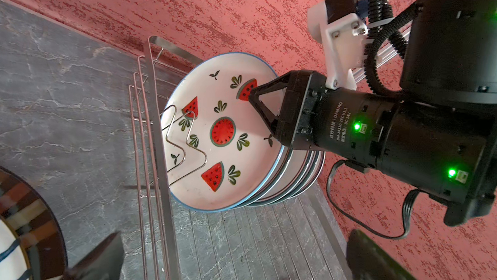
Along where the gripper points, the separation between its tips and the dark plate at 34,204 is 8.6 centimeters.
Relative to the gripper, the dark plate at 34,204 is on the left.
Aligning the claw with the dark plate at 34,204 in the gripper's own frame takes 17.6 centimeters left and 6.9 centimeters down.
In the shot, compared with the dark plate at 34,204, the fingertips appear lower.
